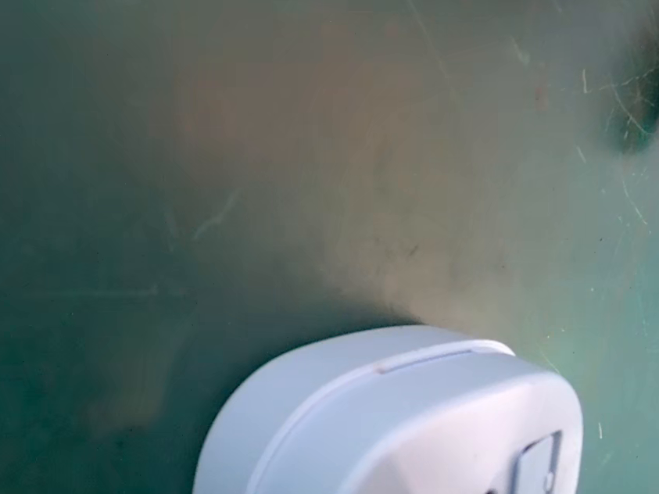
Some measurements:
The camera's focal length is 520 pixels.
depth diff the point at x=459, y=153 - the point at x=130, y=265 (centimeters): 5.0
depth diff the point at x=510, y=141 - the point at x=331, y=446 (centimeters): 7.0
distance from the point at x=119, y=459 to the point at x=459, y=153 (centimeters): 10.5
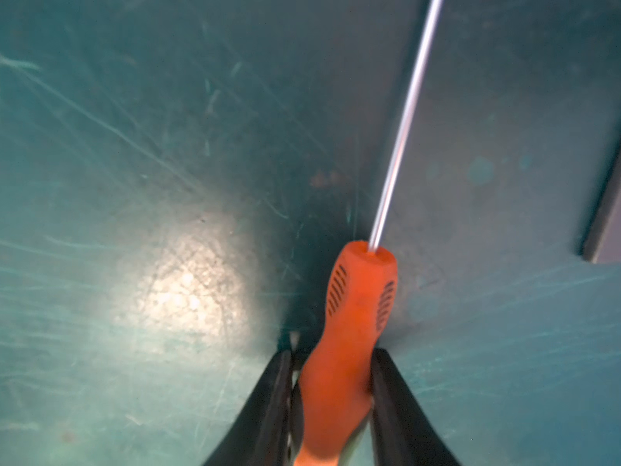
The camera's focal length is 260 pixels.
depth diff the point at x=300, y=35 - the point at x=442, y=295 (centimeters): -3.2
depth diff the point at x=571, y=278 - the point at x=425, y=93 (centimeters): 2.7
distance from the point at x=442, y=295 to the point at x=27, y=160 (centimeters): 12.6
